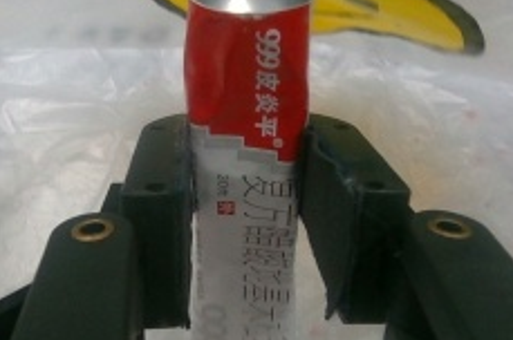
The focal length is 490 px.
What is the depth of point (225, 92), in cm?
9.6
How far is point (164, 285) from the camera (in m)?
0.085
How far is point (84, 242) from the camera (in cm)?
7.3
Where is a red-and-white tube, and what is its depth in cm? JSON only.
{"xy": [247, 14], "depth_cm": 8.9}
